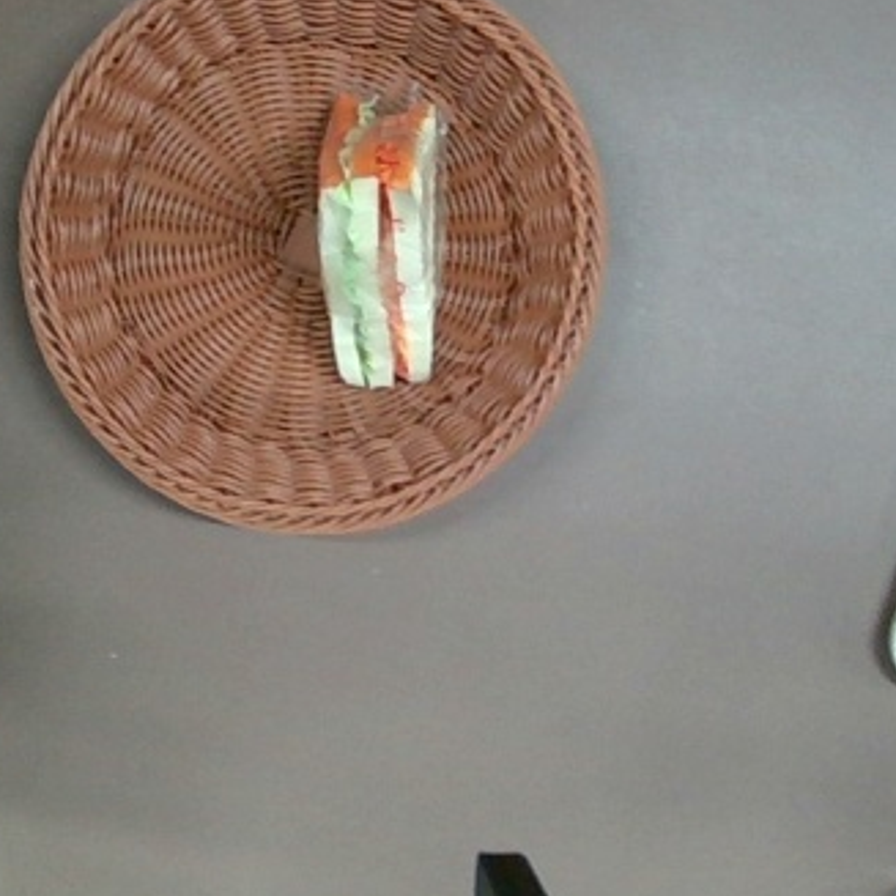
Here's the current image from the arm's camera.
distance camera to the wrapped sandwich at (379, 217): 0.467 m
